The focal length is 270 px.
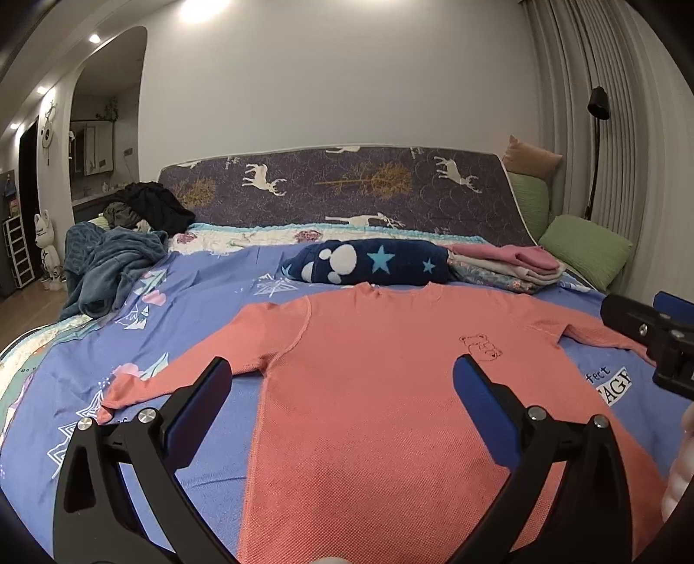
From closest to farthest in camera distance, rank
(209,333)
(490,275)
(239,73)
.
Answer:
(209,333)
(490,275)
(239,73)

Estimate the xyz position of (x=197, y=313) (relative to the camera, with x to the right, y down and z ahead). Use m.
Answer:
(-0.310, 0.067, 0.506)

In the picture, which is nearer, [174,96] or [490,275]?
[490,275]

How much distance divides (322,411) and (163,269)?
2.616 feet

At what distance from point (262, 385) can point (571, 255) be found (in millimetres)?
1380

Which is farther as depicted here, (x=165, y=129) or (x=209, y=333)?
(x=165, y=129)

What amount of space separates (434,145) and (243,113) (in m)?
1.11

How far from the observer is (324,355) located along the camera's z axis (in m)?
0.30

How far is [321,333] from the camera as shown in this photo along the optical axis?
335 millimetres

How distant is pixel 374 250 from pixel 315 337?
267mm

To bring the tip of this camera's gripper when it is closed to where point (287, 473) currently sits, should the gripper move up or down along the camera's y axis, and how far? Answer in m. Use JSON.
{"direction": "down", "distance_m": 0.108}

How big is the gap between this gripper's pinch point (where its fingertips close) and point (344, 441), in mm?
113

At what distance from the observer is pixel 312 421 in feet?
0.69

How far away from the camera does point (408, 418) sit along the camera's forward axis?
21.2 centimetres

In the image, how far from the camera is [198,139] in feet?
4.18

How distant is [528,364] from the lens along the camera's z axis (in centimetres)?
25.9

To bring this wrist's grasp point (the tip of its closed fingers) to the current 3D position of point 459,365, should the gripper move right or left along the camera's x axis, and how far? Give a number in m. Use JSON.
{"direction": "right", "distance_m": 0.051}

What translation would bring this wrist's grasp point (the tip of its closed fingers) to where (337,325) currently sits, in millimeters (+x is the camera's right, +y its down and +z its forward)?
(-8, 24, 223)

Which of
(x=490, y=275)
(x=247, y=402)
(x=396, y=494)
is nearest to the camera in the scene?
(x=396, y=494)

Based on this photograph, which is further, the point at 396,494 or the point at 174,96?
the point at 174,96

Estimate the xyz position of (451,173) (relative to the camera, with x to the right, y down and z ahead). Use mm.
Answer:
(554, -553, 1211)

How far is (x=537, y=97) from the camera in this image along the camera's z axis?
3.771ft

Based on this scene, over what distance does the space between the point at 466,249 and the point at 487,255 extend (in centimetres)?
7.3

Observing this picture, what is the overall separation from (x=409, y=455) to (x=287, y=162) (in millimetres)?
1334

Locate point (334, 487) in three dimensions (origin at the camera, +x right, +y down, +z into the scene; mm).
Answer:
(-7, 149, 151)

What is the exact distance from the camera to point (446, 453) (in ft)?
0.56

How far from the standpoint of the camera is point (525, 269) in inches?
16.36
